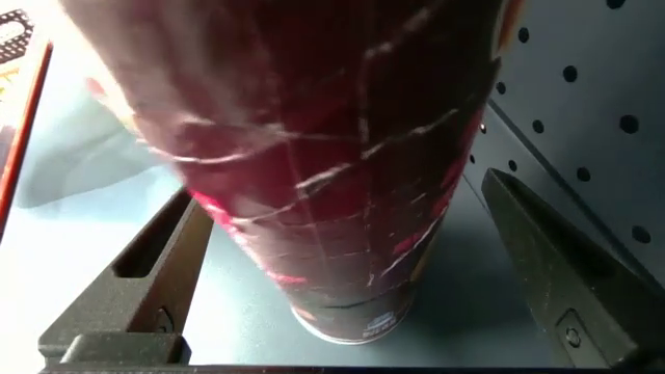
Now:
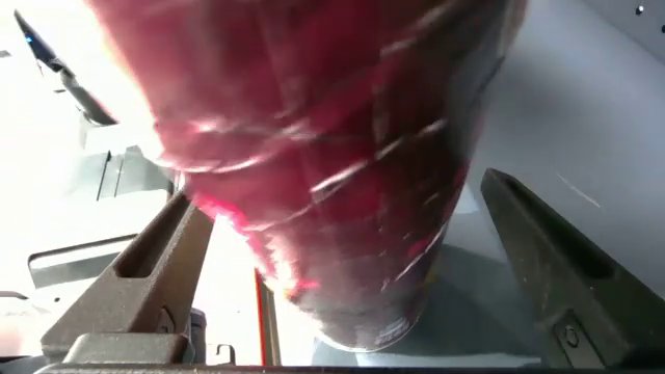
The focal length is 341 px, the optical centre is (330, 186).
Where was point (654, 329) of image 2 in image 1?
on the gripper
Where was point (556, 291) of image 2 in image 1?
on the gripper
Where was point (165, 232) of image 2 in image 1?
on the gripper
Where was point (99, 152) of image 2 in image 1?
out of view
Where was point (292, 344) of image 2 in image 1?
out of view
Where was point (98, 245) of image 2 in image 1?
out of view
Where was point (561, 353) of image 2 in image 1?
on the gripper
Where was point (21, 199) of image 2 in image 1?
out of view
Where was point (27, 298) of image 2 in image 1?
out of view
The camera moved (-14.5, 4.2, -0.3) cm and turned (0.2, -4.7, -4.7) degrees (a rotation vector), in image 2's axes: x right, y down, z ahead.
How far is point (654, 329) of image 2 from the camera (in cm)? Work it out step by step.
Match in image 1: it moves with the camera, so can't triangulate
Depth ≈ 6.5 cm
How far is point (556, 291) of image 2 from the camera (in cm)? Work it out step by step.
Match in image 1: it moves with the camera, so can't triangulate
Depth ≈ 8.3 cm
